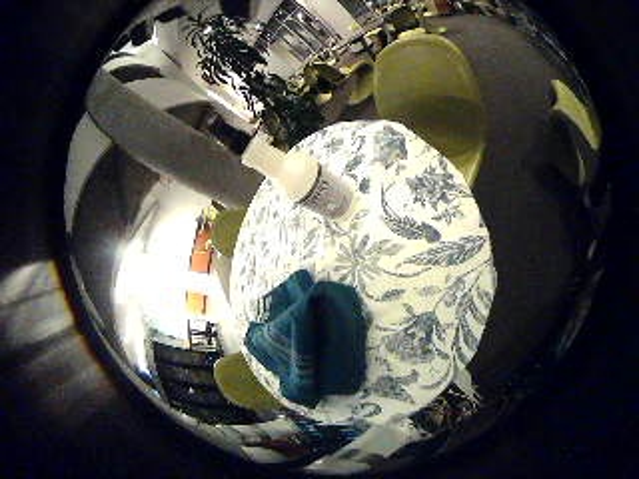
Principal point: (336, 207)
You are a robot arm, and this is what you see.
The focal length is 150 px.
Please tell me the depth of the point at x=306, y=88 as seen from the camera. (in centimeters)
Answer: 242.5 cm.
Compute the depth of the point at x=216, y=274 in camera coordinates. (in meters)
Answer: 3.258 m.
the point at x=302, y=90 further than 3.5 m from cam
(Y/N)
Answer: N.
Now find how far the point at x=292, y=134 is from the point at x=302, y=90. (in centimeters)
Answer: 164.2 cm.
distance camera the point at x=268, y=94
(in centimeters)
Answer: 121.3 cm.
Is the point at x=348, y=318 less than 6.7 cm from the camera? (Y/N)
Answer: N.
